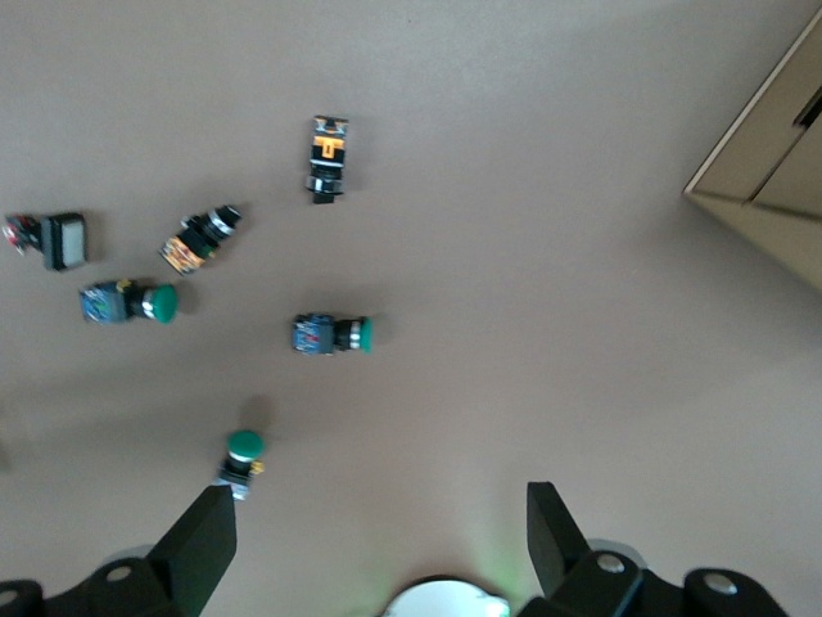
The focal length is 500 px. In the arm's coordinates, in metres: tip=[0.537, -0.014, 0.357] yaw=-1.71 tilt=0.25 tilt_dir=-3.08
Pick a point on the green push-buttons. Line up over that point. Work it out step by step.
Green push-buttons: pixel (330, 337)
Going straight down, the gripper lands at: (380, 243)
Gap right in the picture ≈ -0.053 m
Gap up in the picture ≈ -0.088 m
Picture right, in the arm's axes = (cos(yaw), sin(yaw)) = (cos(-1.71), sin(-1.71)) = (-0.139, -0.990)
Picture up, in the arm's axes = (-sin(yaw), cos(yaw)) = (0.990, -0.139)
Move = gap right × picture right + gap up × picture up = -0.053 × (-0.139, -0.990) + (-0.088) × (0.990, -0.139) = (-0.080, 0.065) m
New position = tip + move = (0.537, -0.014) + (-0.080, 0.065) = (0.457, 0.051) m
Distance to move = √((-0.080)² + 0.065²) = 0.103 m
Lined up before the move (within 0.02 m)? 0.103 ≥ 0.02, so no
